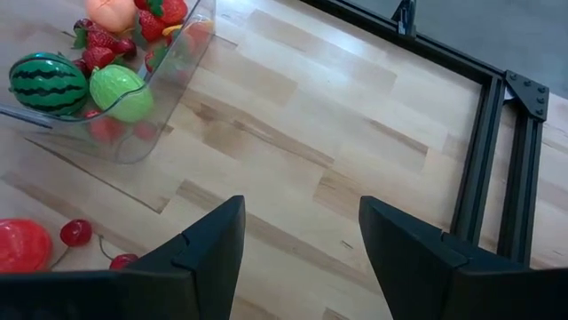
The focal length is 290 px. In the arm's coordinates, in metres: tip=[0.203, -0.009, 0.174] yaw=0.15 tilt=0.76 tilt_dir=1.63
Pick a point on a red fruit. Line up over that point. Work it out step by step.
Red fruit: at (75, 232)
Where the gripper would land: (276, 252)
Gap right in the image ~ -0.180 m
Gap up in the image ~ 0.013 m
Image right, in the arm's axes = (cos(yaw), sin(yaw)) = (cos(0.15), sin(0.15)) = (0.989, 0.149)
Image up, in the arm's axes = (-sin(yaw), cos(yaw)) = (-0.149, 0.989)
Move = gap right * image right + gap up * image up = -0.180 * (0.989, 0.149) + 0.013 * (-0.149, 0.989) = (-0.180, -0.014) m
Target = tip + move = (0.203, -0.009) + (-0.180, -0.014) = (0.023, -0.023) m
Length of the move = sqrt((-0.180)**2 + (-0.014)**2) = 0.181 m
Lined up to begin with (within 0.02 m)? 0.181 >= 0.02, so no
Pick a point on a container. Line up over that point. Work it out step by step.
Container: at (34, 32)
Where the gripper would land: (276, 252)
Gap right in the image ~ -0.303 m
Gap up in the image ~ 0.255 m
Image right, in the arm's axes = (cos(yaw), sin(yaw)) = (cos(0.15), sin(0.15)) = (0.989, 0.149)
Image up, in the arm's axes = (-sin(yaw), cos(yaw)) = (-0.149, 0.989)
Move = gap right * image right + gap up * image up = -0.303 * (0.989, 0.149) + 0.255 * (-0.149, 0.989) = (-0.338, 0.207) m
Target = tip + move = (0.203, -0.009) + (-0.338, 0.207) = (-0.135, 0.198) m
Length of the move = sqrt((-0.338)**2 + 0.207**2) = 0.396 m
Lined up to begin with (within 0.02 m)? 0.396 >= 0.02, so no
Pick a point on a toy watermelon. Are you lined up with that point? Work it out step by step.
Toy watermelon: at (48, 81)
Where the gripper would land: (276, 252)
Gap right in the image ~ -0.218 m
Gap up in the image ~ 0.143 m
Image right, in the arm's axes = (cos(yaw), sin(yaw)) = (cos(0.15), sin(0.15)) = (0.989, 0.149)
Image up, in the arm's axes = (-sin(yaw), cos(yaw)) = (-0.149, 0.989)
Move = gap right * image right + gap up * image up = -0.218 * (0.989, 0.149) + 0.143 * (-0.149, 0.989) = (-0.237, 0.109) m
Target = tip + move = (0.203, -0.009) + (-0.237, 0.109) = (-0.034, 0.100) m
Length of the move = sqrt((-0.237)**2 + 0.109**2) = 0.261 m
Lined up (within 0.02 m)? 0.261 >= 0.02, so no
